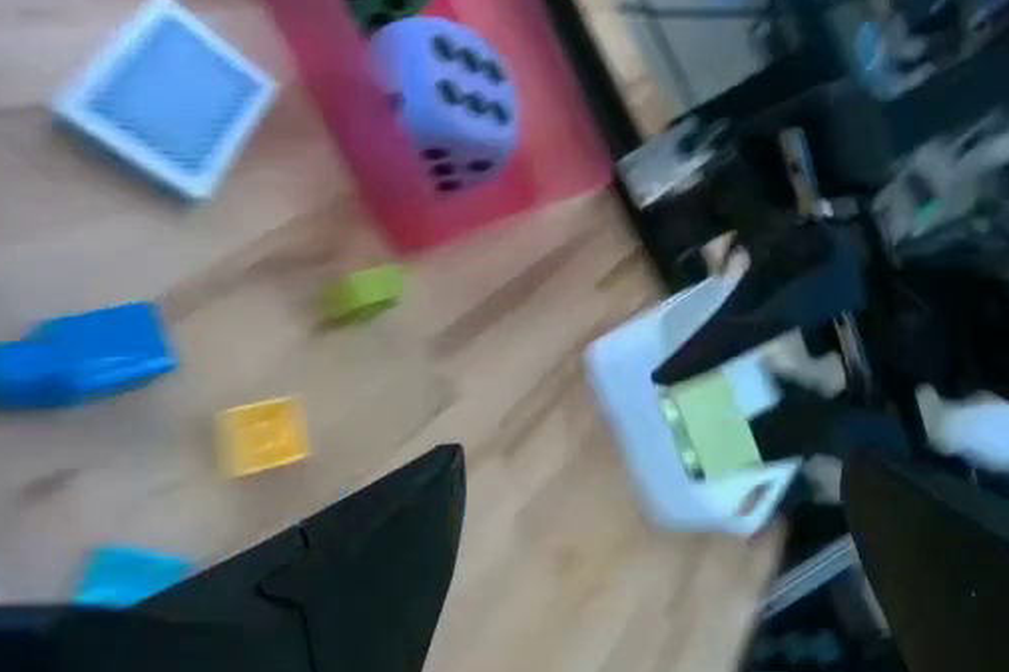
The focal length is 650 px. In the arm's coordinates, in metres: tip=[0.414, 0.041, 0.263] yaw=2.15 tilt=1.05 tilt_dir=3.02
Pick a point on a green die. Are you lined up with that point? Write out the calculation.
Green die: pixel (365, 292)
Going straight down, the gripper lands at: (156, 551)
Gap right in the image ≈ 0.062 m
Gap up in the image ≈ 0.141 m
Image right, in the arm's axes = (cos(yaw), sin(yaw)) = (cos(2.15), sin(2.15)) = (-0.547, 0.837)
Image up, in the arm's axes = (-sin(yaw), cos(yaw)) = (-0.837, -0.547)
Move = gap right × image right + gap up × image up = 0.062 × (-0.547, 0.837) + 0.141 × (-0.837, -0.547) = (-0.152, -0.025) m
New position = tip + move = (0.414, 0.041) + (-0.152, -0.025) = (0.262, 0.016) m
Length of the move = √((-0.152)² + (-0.025)²) = 0.154 m
Lined up (within 0.02 m)? 0.154 ≥ 0.02, so no
